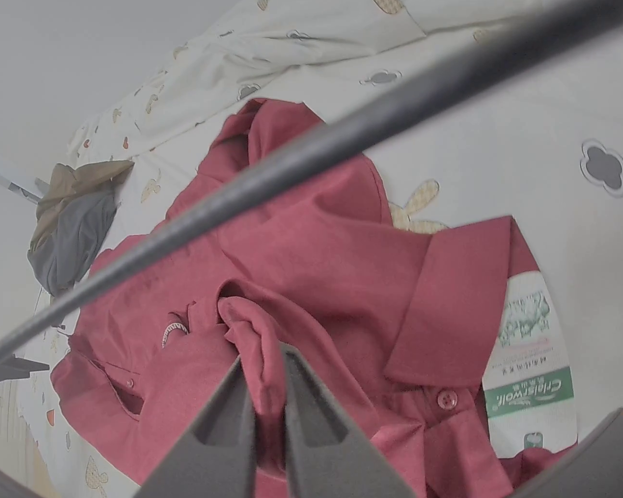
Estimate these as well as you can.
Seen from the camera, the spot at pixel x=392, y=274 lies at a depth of 0.151 m.
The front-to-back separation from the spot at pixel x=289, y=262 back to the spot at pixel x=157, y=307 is 0.112 m.
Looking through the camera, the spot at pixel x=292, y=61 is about 0.317 m away.
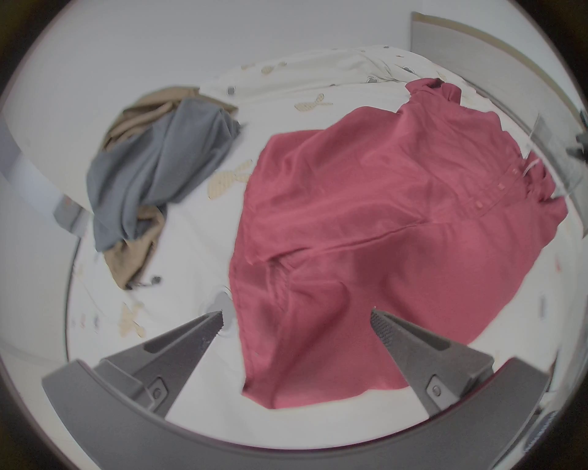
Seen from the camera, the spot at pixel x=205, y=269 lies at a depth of 0.156 m.
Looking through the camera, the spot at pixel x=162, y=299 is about 0.149 m away.
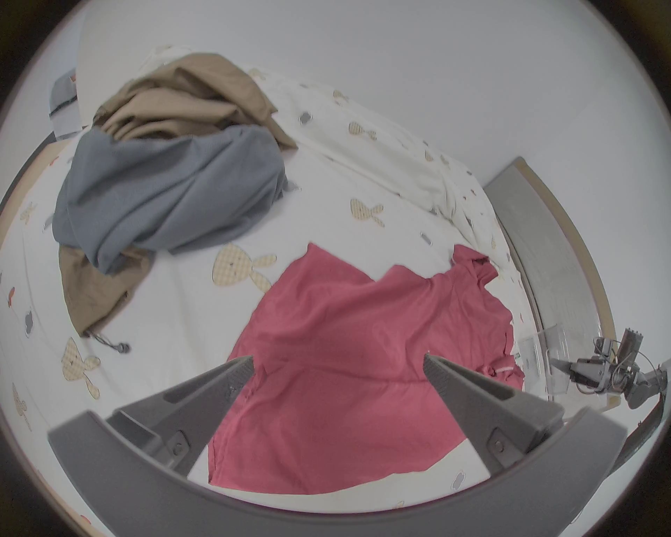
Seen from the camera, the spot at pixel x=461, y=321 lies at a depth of 0.333 m.
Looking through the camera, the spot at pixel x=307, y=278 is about 0.221 m away.
